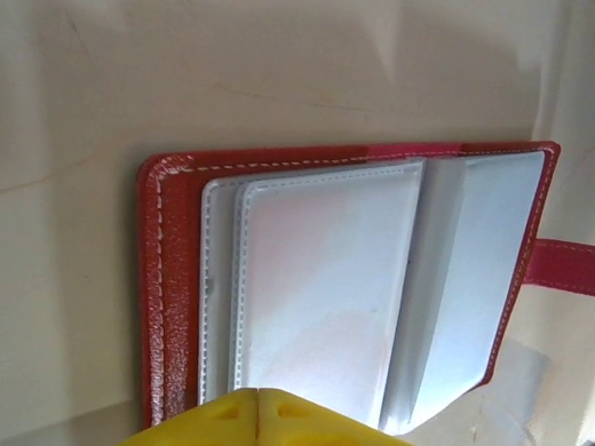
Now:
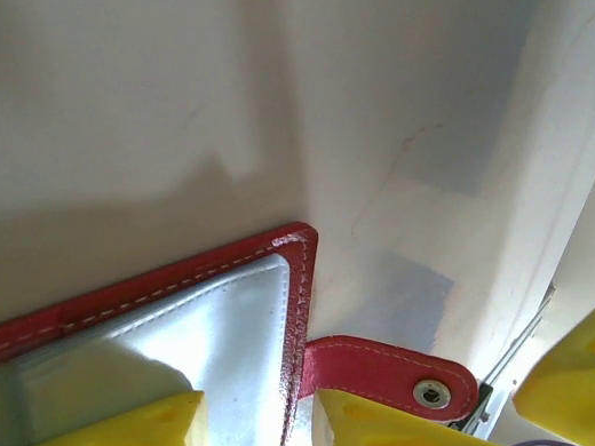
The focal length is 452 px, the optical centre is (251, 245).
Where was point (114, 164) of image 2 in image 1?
[488, 107]
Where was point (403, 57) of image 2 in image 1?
[593, 94]
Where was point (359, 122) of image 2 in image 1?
[567, 126]
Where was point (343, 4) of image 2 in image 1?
[574, 56]
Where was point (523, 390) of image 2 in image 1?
out of view
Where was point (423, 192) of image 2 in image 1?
[587, 194]
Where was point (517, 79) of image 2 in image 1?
out of view
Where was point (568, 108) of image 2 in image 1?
out of view
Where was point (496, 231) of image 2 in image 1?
out of view
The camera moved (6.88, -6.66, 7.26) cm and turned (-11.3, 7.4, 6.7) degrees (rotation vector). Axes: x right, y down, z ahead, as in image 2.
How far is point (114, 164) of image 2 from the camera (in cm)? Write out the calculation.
Match in image 1: (488, 107)
Lens distortion: small
With the camera's turn undone = (488, 107) rotated by (11.3, -7.4, -6.7) degrees = (412, -12)
Parallax in x = 412 - 114 = 298 px
Pixels from centre = 412 - 251 = 161 px
Depth = (focal length * move right - pixels from centre * move ahead) / parallax = (452 * 6.88 - 161 * 7.26) / 298 = (3109.76 - 1168.86) / 298 = 1940.9 / 298 = 6.5 cm
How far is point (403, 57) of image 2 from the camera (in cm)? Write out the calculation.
Match in image 1: (593, 94)
Lens distortion: small
With the camera's turn undone = (593, 94) rotated by (11.3, -7.4, -6.7) degrees = (511, -33)
Parallax in x = 511 - 403 = 108 px
Pixels from centre = 511 - 251 = 260 px
Depth = (focal length * move right - pixels from centre * move ahead) / parallax = (452 * 6.88 - 260 * 7.26) / 108 = (3109.76 - 1887.6) / 108 = 1222.16 / 108 = 11.3 cm
